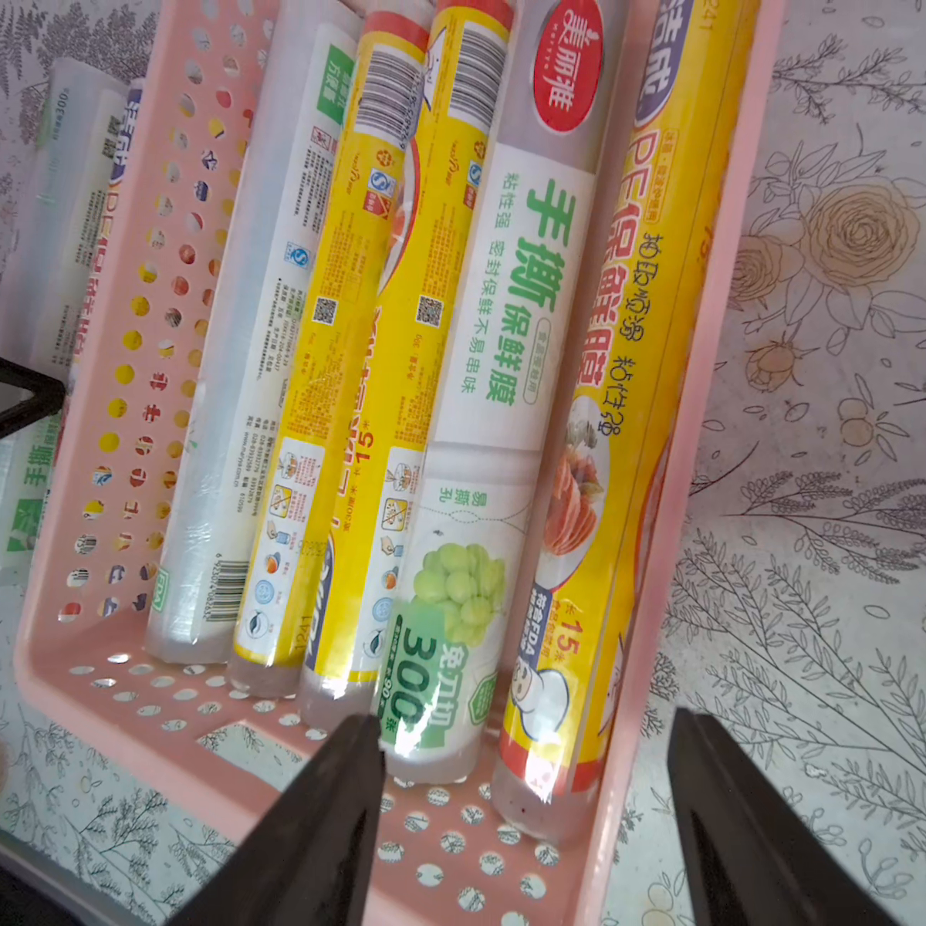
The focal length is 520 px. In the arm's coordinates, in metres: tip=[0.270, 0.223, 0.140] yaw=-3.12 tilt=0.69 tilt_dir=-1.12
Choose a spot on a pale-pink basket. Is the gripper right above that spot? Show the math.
Pale-pink basket: pixel (143, 319)
Going straight down, the gripper lands at: (611, 650)
Offset right in the picture ≈ -0.211 m
Offset up in the picture ≈ 0.130 m
Picture right, in the arm's axes = (cos(yaw), sin(yaw)) = (cos(-3.12), sin(-3.12)) = (-1.000, -0.022)
Picture up, in the arm's axes = (-sin(yaw), cos(yaw)) = (0.022, -1.000)
Move = offset right × picture right + offset up × picture up = -0.211 × (-1.000, -0.022) + 0.130 × (0.022, -1.000) = (0.214, -0.125) m
Target = tip + move = (0.270, 0.223) + (0.214, -0.125) = (0.484, 0.098) m
Length of the move = √(0.214² + (-0.125)²) = 0.248 m
Lined up (within 0.02 m)? 0.248 ≥ 0.02, so no
